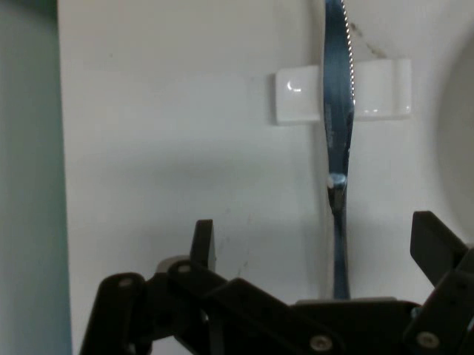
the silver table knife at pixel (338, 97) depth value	245 millimeters
